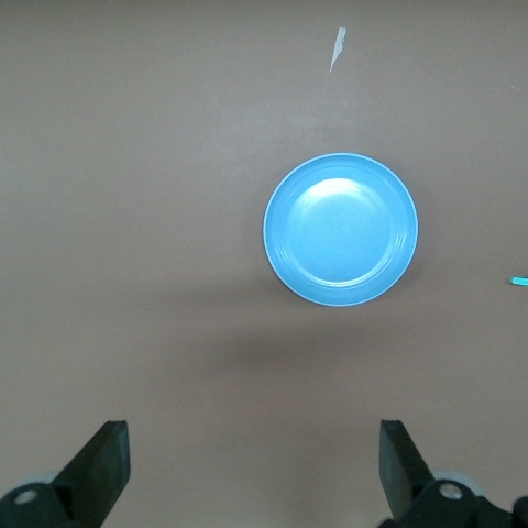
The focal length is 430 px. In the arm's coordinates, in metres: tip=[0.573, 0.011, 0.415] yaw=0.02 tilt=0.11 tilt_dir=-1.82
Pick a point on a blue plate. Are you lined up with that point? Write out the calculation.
Blue plate: pixel (341, 222)
Spot straight below the gripper: (283, 256)
Gap right in the image ≈ 0.077 m
Gap up in the image ≈ 0.041 m
Image right, in the arm's axes = (cos(yaw), sin(yaw)) = (cos(0.02), sin(0.02)) = (1.000, 0.020)
Image up, in the arm's axes = (-sin(yaw), cos(yaw)) = (-0.020, 1.000)
Move = gap right × image right + gap up × image up = 0.077 × (1.000, 0.020) + 0.041 × (-0.020, 1.000) = (0.076, 0.043) m
Target = tip + move = (0.573, 0.011) + (0.076, 0.043) = (0.649, 0.054) m
Distance to move = √(0.076² + 0.043²) = 0.087 m
Lined up (within 0.02 m)? 0.087 ≥ 0.02, so no
